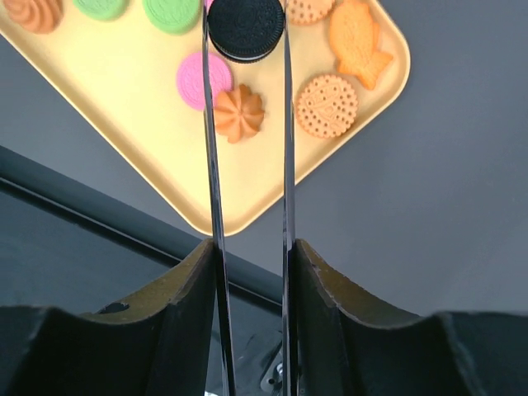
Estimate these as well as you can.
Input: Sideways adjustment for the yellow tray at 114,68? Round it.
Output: Left by 5 in.
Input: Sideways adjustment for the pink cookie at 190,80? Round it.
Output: Left by 2 in.
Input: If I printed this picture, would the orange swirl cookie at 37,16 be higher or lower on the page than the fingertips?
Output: Higher.
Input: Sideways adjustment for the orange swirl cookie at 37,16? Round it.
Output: Left by 6 in.
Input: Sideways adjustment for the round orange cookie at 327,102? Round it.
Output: Right by 2 in.
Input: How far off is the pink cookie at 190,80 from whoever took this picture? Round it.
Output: 10 in.
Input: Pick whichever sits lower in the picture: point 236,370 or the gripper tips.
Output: Point 236,370.
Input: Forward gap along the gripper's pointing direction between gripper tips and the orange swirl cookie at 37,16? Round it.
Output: 7 in.
